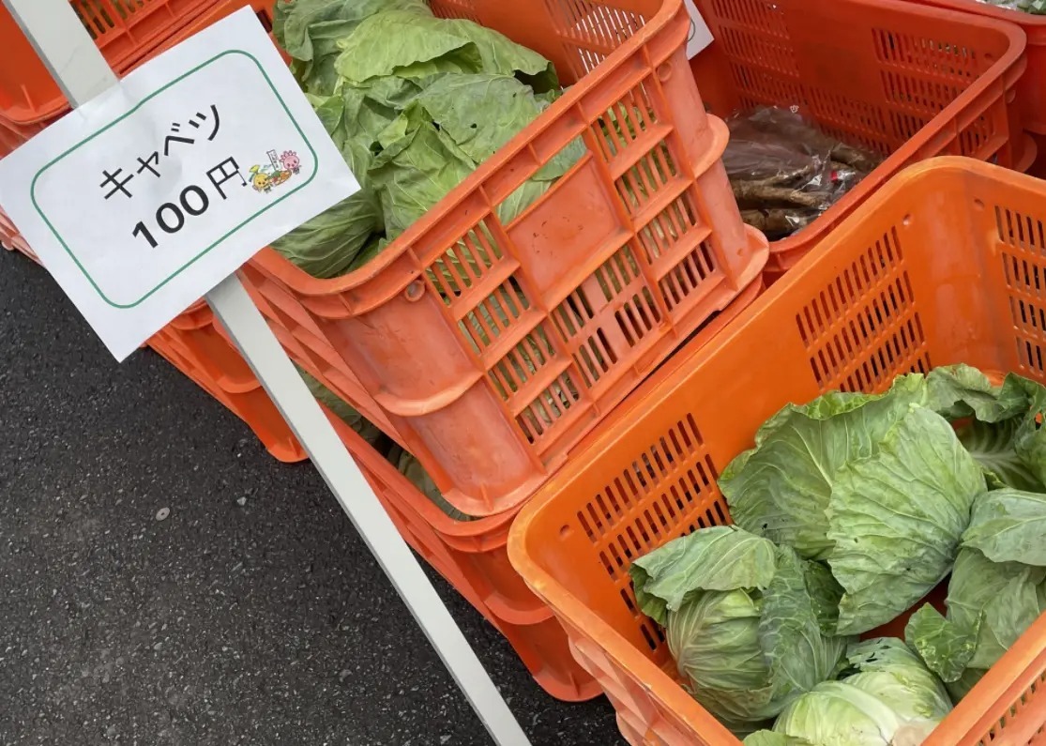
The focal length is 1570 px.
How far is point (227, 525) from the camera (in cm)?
230.2
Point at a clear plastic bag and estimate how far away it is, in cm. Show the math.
Position in the image: (788, 170)
Edge pixels: (723, 157), (858, 180)
Size in pixels = √((858 − 723)² + (180 − 157)²) = 137 px
Physical size ≈ 18.1 cm
Depth = focal length × physical size / size in pixels = 1570 × 18.1 / 137 = 207.4 cm
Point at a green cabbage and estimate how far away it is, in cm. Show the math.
Position in the image: (862, 494)
Edge pixels: (755, 442), (958, 542)
Size in pixels = √((958 − 755)² + (542 − 442)²) = 226 px
Physical size ≈ 22.5 cm
Depth = focal length × physical size / size in pixels = 1570 × 22.5 / 226 = 156.3 cm
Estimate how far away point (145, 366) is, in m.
2.685
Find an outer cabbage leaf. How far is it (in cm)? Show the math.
Position in the image: (899, 519)
Edge pixels: (853, 632), (940, 417)
Size in pixels = √((940 − 853)² + (632 − 417)²) = 232 px
Physical size ≈ 22.9 cm
Depth = focal length × physical size / size in pixels = 1570 × 22.9 / 232 = 155.0 cm
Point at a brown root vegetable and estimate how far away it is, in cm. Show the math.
Position in the image: (779, 194)
Edge pixels: (734, 190), (830, 201)
Size in pixels = √((830 − 734)² + (201 − 190)²) = 97 px
Physical size ≈ 12.5 cm
Depth = focal length × physical size / size in pixels = 1570 × 12.5 / 97 = 202.3 cm
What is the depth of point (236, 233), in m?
1.259
